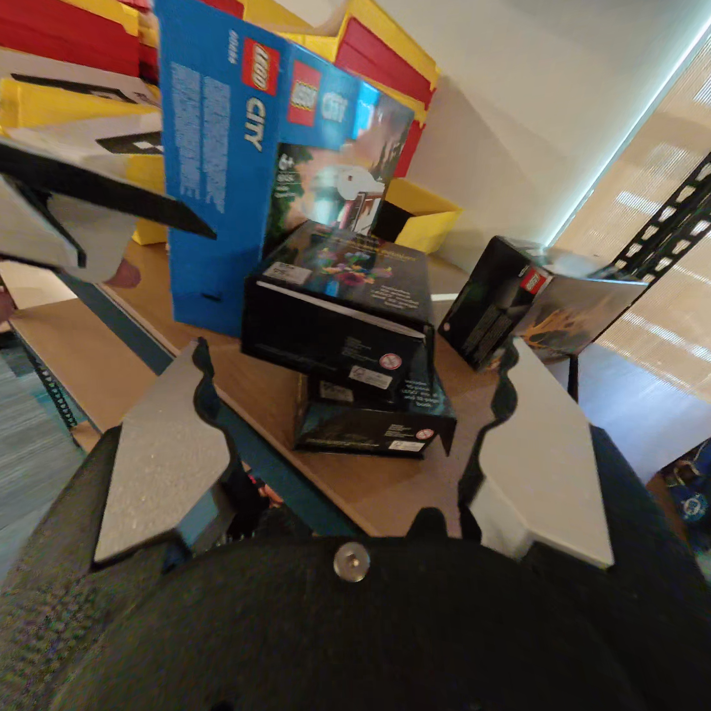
How far away does the point at (14, 220) sit from the point where this was shot? A rough figure will do. Don't use digits.
thirteen centimetres
How far does the point at (523, 60) lie from the point of view of this shot? A rough figure will do. Don't use digits.
fifty-one centimetres
Camera distance of the point at (9, 93)? A rough figure will do. Don't use digits.
thirty-five centimetres
Does the point at (361, 406) fall at a range of less than 12 centimetres from the camera?
no
how far away is the point at (299, 340) from the camera in this shot
A rough figure will do. Don't use digits.
nineteen centimetres
